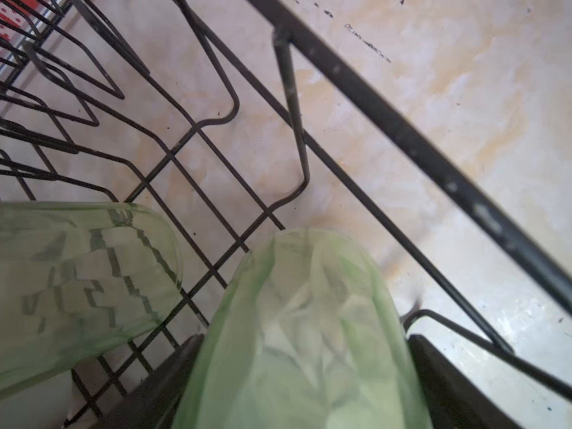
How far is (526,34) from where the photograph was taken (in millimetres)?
140

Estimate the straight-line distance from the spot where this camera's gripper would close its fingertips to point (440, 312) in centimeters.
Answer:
10.7

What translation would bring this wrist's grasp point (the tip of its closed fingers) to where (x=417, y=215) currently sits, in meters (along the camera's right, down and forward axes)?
(0.080, -0.049, 0.059)

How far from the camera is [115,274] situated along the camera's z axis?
12.5cm

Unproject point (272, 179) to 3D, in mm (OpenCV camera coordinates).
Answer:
(-9, -24, 177)

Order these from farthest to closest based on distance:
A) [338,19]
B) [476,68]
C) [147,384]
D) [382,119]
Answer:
[338,19] > [476,68] > [147,384] > [382,119]

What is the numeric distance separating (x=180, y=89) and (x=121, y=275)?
0.456 ft

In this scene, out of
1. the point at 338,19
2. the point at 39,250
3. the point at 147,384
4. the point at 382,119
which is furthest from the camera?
the point at 338,19

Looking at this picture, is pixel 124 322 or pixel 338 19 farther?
pixel 338 19

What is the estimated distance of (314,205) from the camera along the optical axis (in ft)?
0.557

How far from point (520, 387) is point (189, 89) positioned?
0.966 feet

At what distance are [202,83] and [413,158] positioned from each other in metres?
0.190

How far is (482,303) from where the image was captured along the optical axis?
0.142 metres

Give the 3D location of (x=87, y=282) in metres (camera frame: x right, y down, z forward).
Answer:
(-0.085, 0.027, 0.112)

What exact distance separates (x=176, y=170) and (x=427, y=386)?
7.60 inches

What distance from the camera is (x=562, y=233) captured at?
13.2cm

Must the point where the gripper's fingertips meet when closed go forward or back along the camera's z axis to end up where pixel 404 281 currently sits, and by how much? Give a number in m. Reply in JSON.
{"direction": "forward", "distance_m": 0.060}

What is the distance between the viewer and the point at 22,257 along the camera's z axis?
9.5cm

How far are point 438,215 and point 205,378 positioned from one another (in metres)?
0.153

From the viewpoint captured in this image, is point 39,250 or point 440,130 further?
point 440,130

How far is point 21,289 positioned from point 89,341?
39mm

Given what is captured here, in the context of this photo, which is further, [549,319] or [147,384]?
[549,319]

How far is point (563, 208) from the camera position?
0.132 meters

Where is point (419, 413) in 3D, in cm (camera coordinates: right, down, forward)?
(3.7, 5.1, 6.4)

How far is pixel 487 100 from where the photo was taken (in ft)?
0.475

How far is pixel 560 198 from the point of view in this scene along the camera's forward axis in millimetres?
133

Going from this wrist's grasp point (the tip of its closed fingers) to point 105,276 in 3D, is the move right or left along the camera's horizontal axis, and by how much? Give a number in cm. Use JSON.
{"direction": "left", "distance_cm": 9.1}
